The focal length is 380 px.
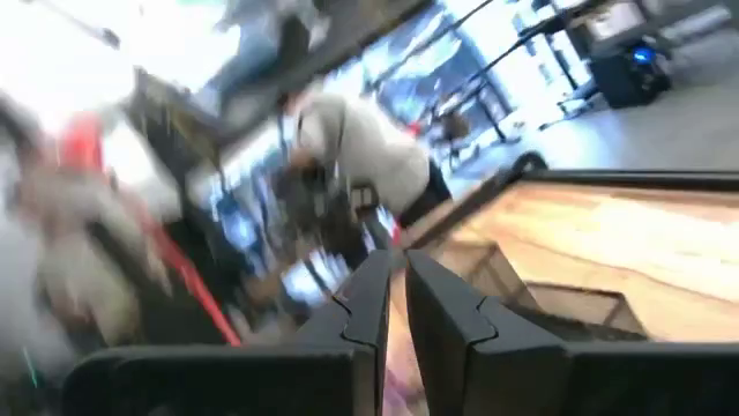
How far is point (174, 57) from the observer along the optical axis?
3.398m

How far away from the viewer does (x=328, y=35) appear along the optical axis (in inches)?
170.32

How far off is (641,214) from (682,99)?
287.7 centimetres

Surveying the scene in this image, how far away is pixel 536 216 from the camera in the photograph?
1.929 feet

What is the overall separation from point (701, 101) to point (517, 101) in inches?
84.34

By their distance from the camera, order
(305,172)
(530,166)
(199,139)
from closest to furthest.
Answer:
(305,172)
(530,166)
(199,139)

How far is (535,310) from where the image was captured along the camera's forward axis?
0.378 meters

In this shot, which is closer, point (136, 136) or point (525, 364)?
point (525, 364)

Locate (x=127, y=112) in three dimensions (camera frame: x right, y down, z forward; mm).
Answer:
(-1986, -777, 3073)

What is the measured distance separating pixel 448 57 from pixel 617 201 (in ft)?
14.152

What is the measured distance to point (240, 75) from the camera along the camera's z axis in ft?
13.846

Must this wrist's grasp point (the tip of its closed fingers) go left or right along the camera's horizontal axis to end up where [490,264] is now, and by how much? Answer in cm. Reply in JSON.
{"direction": "right", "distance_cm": 11.1}

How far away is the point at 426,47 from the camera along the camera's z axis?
4.383 meters

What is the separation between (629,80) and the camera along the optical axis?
115.25 inches

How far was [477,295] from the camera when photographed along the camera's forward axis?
76mm

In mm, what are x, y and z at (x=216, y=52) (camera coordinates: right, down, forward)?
(-1531, -1552, 3763)

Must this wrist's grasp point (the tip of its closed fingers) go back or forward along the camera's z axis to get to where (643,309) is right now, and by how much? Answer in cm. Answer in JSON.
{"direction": "forward", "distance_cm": 20.8}

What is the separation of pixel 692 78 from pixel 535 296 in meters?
3.422

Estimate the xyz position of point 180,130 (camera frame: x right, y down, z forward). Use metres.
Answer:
(-1.700, -0.697, 3.387)

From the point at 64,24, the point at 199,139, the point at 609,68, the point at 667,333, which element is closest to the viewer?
the point at 667,333

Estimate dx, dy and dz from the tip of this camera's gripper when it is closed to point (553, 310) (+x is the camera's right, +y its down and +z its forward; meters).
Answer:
(0.175, 0.085, 0.267)

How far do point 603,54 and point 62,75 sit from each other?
409.2 cm

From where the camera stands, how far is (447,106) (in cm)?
442.8

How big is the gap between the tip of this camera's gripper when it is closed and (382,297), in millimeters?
35

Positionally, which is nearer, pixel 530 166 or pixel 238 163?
pixel 530 166

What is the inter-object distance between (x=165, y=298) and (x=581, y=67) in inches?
172.59

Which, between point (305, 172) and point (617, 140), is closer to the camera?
point (305, 172)
